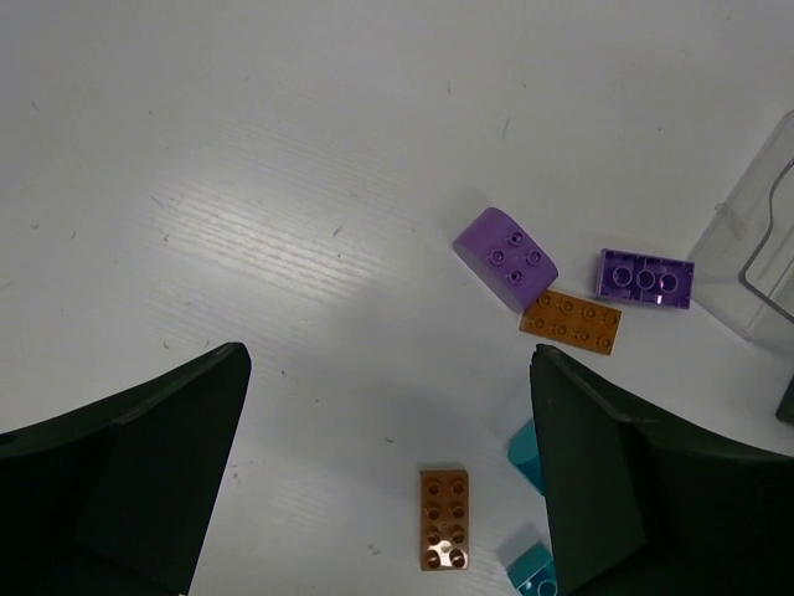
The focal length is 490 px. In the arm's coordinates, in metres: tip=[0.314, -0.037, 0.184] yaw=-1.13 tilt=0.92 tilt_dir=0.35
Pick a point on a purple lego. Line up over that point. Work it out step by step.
Purple lego: at (494, 247)
Spot straight below the gripper: (359, 337)
Error right in the image ≈ 0.077 m
Error up in the image ≈ 0.054 m
Image right, in the arm's axes = (cos(yaw), sin(yaw)) = (cos(-1.13), sin(-1.13)) = (0.427, -0.904)
Image up, in the arm's axes = (-sin(yaw), cos(yaw)) = (0.904, 0.427)
Move = error right * image right + error up * image up = 0.077 * (0.427, -0.904) + 0.054 * (0.904, 0.427) = (0.082, -0.047) m
New position = tip + move = (0.314, -0.037) + (0.082, -0.047) = (0.396, -0.084) m
Distance to move = sqrt(0.082^2 + (-0.047)^2) = 0.095 m
Lined up before moving (within 0.02 m)? 0.095 >= 0.02, so no
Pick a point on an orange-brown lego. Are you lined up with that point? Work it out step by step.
Orange-brown lego: at (568, 319)
Spot straight below the gripper: (359, 337)
Error right in the image ≈ 0.138 m
Error up in the image ≈ 0.012 m
Image right, in the arm's axes = (cos(yaw), sin(yaw)) = (cos(-1.13), sin(-1.13)) = (0.427, -0.904)
Image up, in the arm's axes = (-sin(yaw), cos(yaw)) = (0.904, 0.427)
Move = error right * image right + error up * image up = 0.138 * (0.427, -0.904) + 0.012 * (0.904, 0.427) = (0.070, -0.120) m
New position = tip + move = (0.314, -0.037) + (0.070, -0.120) = (0.384, -0.157) m
Distance to move = sqrt(0.070^2 + (-0.120)^2) = 0.139 m
Lined up (within 0.02 m)? 0.139 >= 0.02, so no
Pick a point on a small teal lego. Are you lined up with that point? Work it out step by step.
Small teal lego: at (534, 574)
Spot straight below the gripper: (359, 337)
Error right in the image ≈ 0.112 m
Error up in the image ≈ -0.150 m
Image right, in the arm's axes = (cos(yaw), sin(yaw)) = (cos(-1.13), sin(-1.13)) = (0.427, -0.904)
Image up, in the arm's axes = (-sin(yaw), cos(yaw)) = (0.904, 0.427)
Move = error right * image right + error up * image up = 0.112 * (0.427, -0.904) + (-0.150) * (0.904, 0.427) = (-0.088, -0.165) m
New position = tip + move = (0.314, -0.037) + (-0.088, -0.165) = (0.226, -0.202) m
Distance to move = sqrt((-0.088)^2 + (-0.165)^2) = 0.187 m
Lined up (within 0.02 m)? 0.187 >= 0.02, so no
